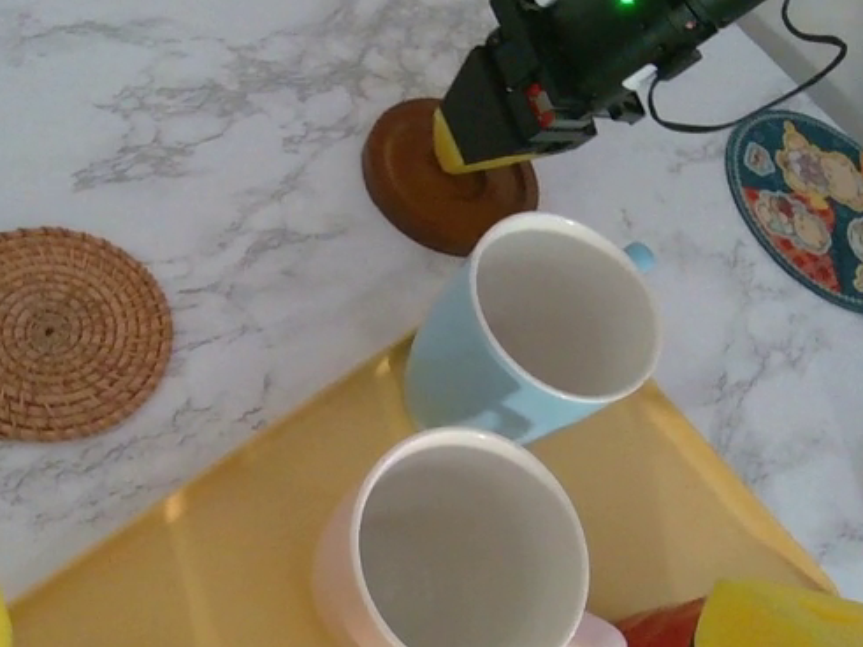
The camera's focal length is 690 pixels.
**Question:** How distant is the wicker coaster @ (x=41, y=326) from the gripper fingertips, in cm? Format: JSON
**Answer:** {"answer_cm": 26.0}

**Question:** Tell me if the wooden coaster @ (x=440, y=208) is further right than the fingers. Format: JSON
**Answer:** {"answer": true}

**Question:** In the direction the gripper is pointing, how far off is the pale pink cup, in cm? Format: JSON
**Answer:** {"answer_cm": 15.3}

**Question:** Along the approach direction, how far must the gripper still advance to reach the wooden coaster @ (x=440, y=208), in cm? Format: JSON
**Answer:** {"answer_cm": 32.1}

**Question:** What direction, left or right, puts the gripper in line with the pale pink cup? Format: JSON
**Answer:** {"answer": "right"}

